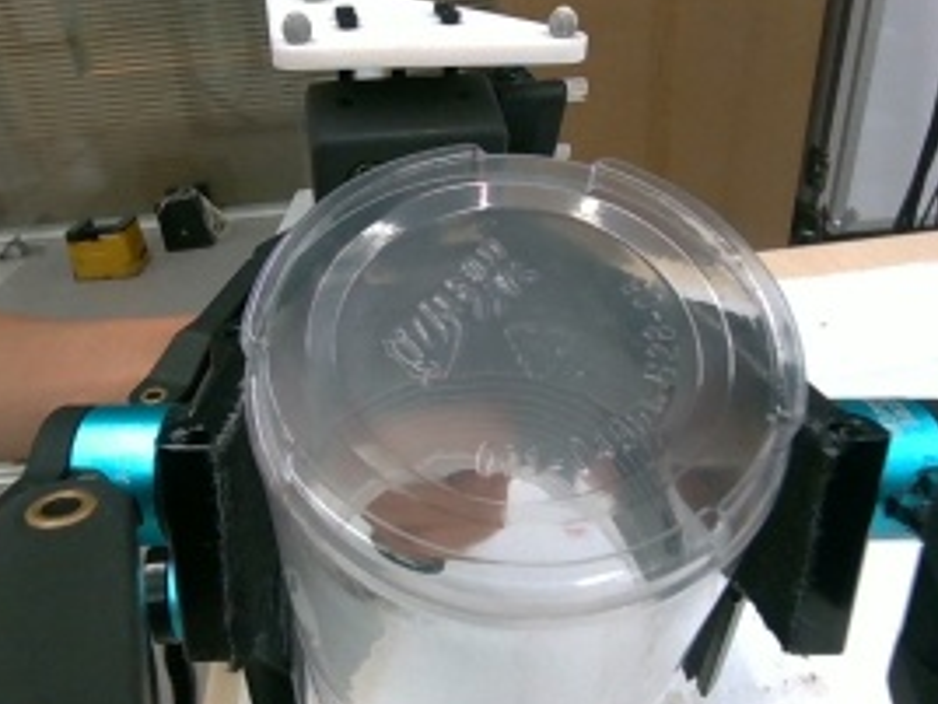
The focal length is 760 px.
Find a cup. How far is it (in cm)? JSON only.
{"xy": [526, 390], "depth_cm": 7.3}
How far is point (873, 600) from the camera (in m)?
0.298
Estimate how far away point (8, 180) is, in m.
2.401
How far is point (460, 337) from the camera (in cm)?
7.7
